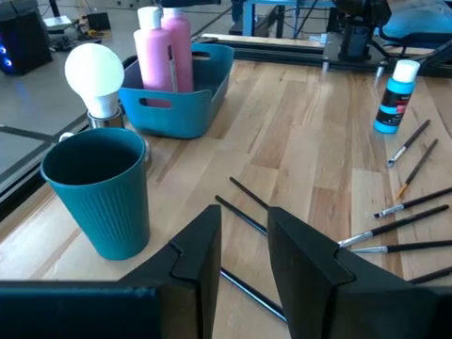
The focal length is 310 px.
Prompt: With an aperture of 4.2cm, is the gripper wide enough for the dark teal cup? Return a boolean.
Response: false

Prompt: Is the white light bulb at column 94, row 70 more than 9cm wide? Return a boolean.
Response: false

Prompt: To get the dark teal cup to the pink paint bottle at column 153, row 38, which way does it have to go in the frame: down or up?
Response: up

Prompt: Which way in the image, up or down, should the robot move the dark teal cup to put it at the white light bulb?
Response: up

